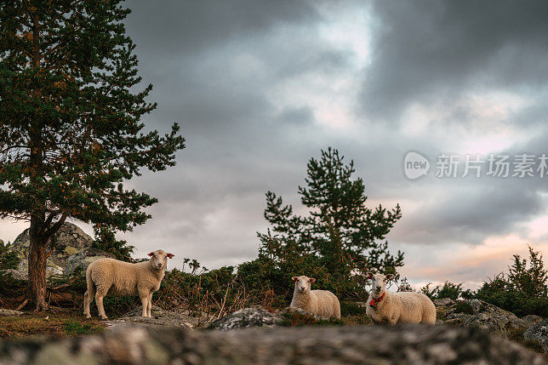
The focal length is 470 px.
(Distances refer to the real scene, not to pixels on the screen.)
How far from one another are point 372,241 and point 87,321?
23967 mm

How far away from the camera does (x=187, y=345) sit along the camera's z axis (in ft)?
6.77

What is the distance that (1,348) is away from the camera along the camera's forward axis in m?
1.81

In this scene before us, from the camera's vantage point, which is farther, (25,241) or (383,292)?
(25,241)

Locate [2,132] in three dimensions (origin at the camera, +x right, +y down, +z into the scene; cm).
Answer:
(-1269, -234, 2129)

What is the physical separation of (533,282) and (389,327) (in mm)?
33370

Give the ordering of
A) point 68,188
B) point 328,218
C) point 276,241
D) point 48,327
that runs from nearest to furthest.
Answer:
point 48,327, point 68,188, point 276,241, point 328,218

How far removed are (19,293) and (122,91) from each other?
1067 centimetres

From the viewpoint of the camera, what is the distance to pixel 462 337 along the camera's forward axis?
244cm

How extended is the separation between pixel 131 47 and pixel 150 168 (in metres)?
6.27

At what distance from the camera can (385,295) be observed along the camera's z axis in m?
15.4

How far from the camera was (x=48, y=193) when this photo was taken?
62.6 feet

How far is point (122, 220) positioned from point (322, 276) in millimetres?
11915

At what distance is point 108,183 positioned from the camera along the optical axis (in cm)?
2074

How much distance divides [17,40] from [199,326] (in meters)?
18.8

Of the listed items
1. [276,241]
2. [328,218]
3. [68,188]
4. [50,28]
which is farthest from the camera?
[328,218]

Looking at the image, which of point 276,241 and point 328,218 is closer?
point 276,241

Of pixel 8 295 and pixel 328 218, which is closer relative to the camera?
pixel 8 295

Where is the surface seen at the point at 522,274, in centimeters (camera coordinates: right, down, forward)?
(1642, 605, 3207)

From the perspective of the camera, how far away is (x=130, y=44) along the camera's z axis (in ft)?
76.6

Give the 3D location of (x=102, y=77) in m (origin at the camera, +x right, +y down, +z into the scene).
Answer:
(-8.47, -5.17, 22.67)

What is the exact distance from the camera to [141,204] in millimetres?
22117

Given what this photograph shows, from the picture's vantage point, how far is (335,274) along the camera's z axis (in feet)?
99.6
